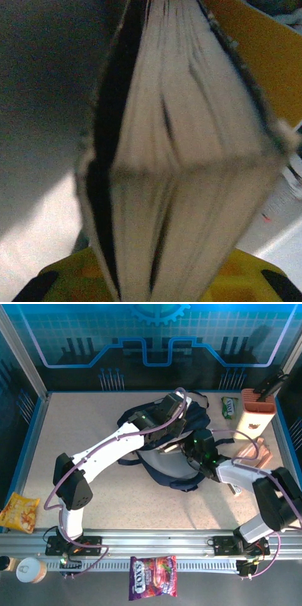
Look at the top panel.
How far is the book at (185,157) from me, looking through this camera?
Answer: 51 millimetres.
Give the 3D distance separating the book at (185,157) and the spot at (136,105).
Answer: 18 millimetres.
the spot at (141,102) vs the spot at (284,244), which is further away
Answer: The spot at (284,244).
camera to the spot at (57,268) distance pls
Answer: 65 millimetres.
